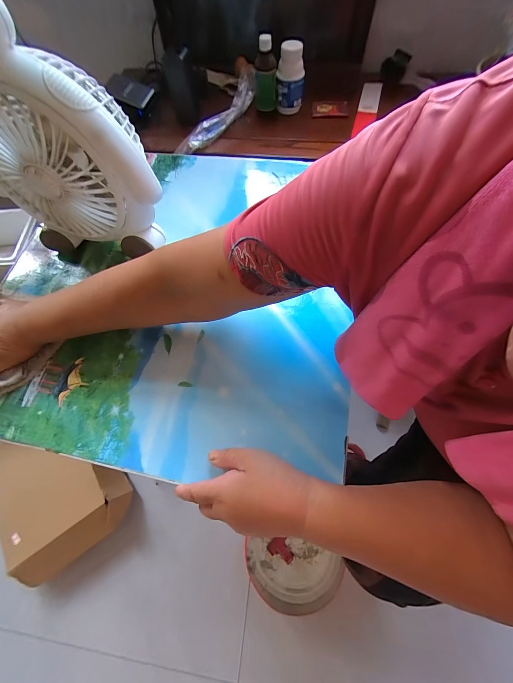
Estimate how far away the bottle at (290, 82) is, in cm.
65.4
